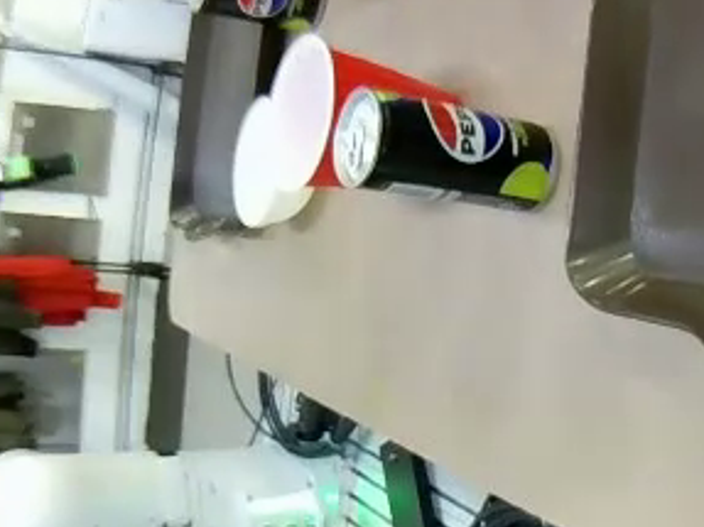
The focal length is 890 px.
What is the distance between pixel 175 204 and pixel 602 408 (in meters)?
0.824

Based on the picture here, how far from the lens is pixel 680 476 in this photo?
38.6 centimetres

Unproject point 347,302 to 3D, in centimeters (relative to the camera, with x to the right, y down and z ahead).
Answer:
(-0.4, 3.1, 71.2)

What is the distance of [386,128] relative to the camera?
440 mm

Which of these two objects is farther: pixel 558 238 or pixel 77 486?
pixel 77 486

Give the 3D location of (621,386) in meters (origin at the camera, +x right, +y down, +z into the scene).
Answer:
(0.134, 0.060, 0.427)

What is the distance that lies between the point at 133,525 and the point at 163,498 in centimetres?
4.7

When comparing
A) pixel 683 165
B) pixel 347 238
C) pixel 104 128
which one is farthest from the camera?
pixel 104 128

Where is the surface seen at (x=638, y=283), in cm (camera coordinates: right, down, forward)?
(13.8, 0.8, 41.3)

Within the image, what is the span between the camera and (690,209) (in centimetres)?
39.5

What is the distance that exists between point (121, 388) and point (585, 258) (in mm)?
4175

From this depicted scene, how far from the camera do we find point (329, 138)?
1.680 feet

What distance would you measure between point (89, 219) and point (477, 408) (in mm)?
3947

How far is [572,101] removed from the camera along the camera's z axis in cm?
47.9

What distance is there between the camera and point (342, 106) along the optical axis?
0.511m

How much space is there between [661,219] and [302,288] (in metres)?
0.425

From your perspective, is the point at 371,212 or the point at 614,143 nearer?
the point at 614,143

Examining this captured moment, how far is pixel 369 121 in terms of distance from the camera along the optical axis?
0.449 meters

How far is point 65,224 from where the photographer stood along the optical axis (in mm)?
4184

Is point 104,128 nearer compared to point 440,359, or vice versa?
point 440,359

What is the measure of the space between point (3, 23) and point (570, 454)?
4146mm

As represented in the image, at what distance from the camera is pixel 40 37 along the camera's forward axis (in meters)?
4.052

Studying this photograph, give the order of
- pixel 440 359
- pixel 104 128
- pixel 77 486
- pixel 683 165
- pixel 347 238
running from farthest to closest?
1. pixel 104 128
2. pixel 77 486
3. pixel 347 238
4. pixel 440 359
5. pixel 683 165
